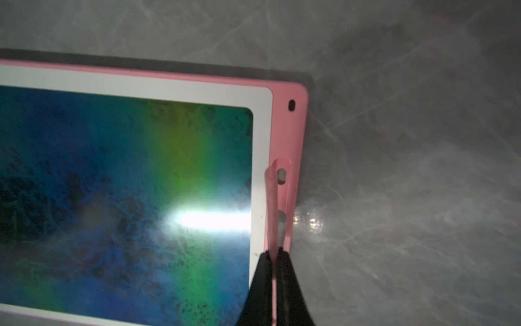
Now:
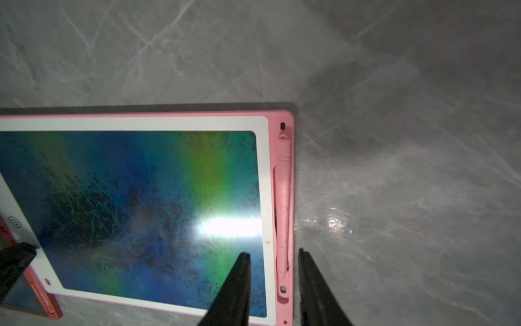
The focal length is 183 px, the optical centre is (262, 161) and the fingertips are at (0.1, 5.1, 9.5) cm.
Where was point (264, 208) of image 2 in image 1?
[255, 212]
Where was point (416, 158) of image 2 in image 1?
[453, 162]
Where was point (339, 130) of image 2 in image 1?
[364, 118]
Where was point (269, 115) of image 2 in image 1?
[275, 88]
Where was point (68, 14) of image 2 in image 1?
out of view
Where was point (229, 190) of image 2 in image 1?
[211, 186]
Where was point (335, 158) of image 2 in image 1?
[354, 154]
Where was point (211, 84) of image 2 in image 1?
[194, 34]
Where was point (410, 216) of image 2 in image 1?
[431, 232]
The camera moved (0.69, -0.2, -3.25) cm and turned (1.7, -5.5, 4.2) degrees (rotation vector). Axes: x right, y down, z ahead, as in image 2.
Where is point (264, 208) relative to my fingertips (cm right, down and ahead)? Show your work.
In image 1: (255, 212)
Lens distortion: small
Corrected for the turn = (255, 212) rotated by (-1.7, 5.5, -4.2) degrees = (277, 218)
Disparity in x = 277 - 264 = 13 px
Pixels from centre = 277 - 262 = 15 px
Depth = (focal length * move right - pixels from centre * move ahead) / disparity = (183 * 0.69 - 15 * (-3.25)) / 13 = (126.27 - (-48.75)) / 13 = 175.02 / 13 = 13.5 cm
Right of the camera ~ 0.1 cm
Down from the camera ~ 3.3 cm
From the fingertips = (right, down, depth) - fingertips = (0.1, 3.3, 13.5) - (0.1, 5.1, 9.5) = (0.0, -1.8, 4.0) cm
Would the fingertips close on that exact spot? no
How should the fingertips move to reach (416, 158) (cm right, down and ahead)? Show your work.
In image 1: (453, 162)
Lens distortion: small
Corrected for the turn = (453, 162) rotated by (-1.7, 5.5, -4.2) degrees = (493, 152)
Disparity in x = 493 - 416 = 77 px
Pixels from centre = 493 - 262 = 231 px
Depth = (focal length * move right - pixels from centre * move ahead) / disparity = (183 * 0.69 - 231 * (-3.25)) / 77 = (126.27 - (-750.75)) / 77 = 877.02 / 77 = 11.4 cm
Right of the camera = (x - centre x) * depth / focal length = (416 - 262) * 11.4 / 183 = 9.6 cm
Down from the camera = (y - centre y) * depth / focal length = (158 - 161) * 11.4 / 183 = -0.2 cm
From the fingertips = (right, down, depth) - fingertips = (9.6, -0.2, 11.4) - (0.1, 5.1, 9.5) = (9.5, -5.3, 1.9) cm
Would the fingertips close on that exact spot? no
